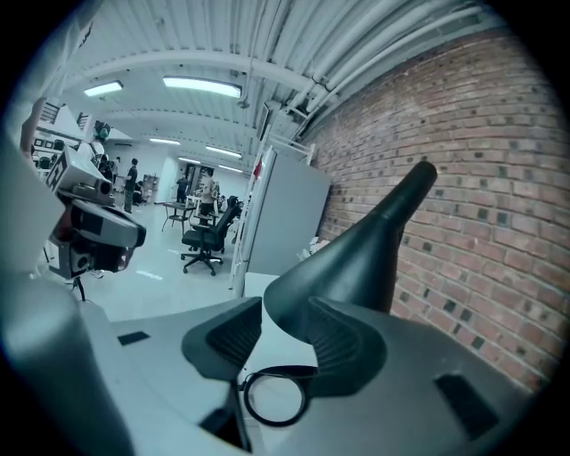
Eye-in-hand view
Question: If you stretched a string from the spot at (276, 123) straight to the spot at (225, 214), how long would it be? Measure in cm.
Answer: Best guess: 176.0 centimetres.

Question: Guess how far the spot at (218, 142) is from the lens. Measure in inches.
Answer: About 142.3 inches from the camera.

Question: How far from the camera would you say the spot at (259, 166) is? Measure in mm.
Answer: The depth is 1057 millimetres.

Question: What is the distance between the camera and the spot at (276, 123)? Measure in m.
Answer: 1.960 metres, roughly.

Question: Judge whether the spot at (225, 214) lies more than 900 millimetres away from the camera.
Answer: yes

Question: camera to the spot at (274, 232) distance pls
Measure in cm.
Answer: It's about 101.0 centimetres away.

